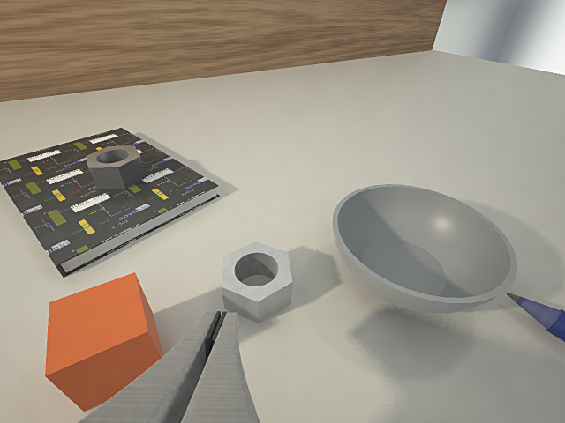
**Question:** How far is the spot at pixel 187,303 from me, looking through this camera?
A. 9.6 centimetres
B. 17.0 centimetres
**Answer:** B.

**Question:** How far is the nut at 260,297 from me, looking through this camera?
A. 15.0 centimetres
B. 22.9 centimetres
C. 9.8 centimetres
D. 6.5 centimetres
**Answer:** A.

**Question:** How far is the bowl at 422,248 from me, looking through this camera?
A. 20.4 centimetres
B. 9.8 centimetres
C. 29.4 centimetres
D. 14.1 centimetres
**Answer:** A.

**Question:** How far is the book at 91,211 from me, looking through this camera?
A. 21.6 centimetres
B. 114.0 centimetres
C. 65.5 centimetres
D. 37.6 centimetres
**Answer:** A.

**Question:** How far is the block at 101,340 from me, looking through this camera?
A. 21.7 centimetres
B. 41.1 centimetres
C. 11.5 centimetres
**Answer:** C.

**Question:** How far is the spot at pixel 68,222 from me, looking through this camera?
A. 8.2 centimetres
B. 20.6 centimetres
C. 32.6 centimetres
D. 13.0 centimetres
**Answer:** B.

